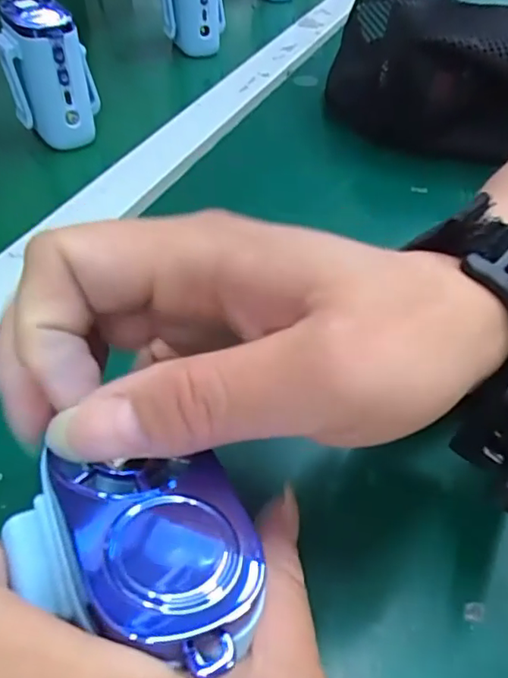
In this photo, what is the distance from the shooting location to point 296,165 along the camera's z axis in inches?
16.06

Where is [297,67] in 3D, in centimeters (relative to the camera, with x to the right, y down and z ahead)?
(4.0, -25.1, 52.2)

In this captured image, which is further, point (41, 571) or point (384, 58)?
point (384, 58)

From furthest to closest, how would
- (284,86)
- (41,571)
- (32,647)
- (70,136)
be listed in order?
(284,86) > (70,136) > (41,571) > (32,647)

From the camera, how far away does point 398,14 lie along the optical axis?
0.406m

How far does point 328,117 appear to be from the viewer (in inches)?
18.20

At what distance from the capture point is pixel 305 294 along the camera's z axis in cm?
12.3

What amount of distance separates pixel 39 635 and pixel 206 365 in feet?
0.187

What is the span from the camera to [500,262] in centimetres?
15.6

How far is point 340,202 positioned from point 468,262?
24.3cm

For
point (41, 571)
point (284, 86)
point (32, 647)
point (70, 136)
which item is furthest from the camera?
point (284, 86)

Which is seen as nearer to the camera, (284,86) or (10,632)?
(10,632)

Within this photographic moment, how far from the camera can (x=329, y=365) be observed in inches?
4.48

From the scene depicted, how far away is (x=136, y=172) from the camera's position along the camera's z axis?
0.376 metres

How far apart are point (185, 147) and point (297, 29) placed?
28.8 cm

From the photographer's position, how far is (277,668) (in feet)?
0.381

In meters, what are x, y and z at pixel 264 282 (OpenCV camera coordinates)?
(0.002, -0.013, 0.125)

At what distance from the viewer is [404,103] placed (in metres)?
0.401

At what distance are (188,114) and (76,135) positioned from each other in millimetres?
88

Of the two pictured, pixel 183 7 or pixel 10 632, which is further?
pixel 183 7

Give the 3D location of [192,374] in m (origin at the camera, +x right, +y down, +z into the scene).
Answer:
(-0.013, 0.007, 0.118)

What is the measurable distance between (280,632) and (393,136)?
0.373m

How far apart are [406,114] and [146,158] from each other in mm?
187
